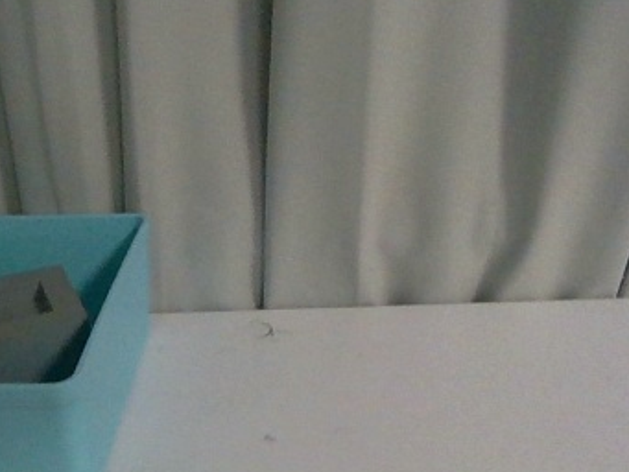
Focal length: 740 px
The depth of the point at column 519, row 15 is 56.4 cm.
In camera coordinates, the point at column 535, row 216 has a depth of 63.2 cm.
The z-distance from the camera to the point at column 194, row 235 is 61.4 cm.
The z-distance from the camera to the point at column 310, row 98 is 56.2 cm.
A string stretched from the point at column 310, row 98 to the point at column 415, row 74 would measure 8.1 cm.
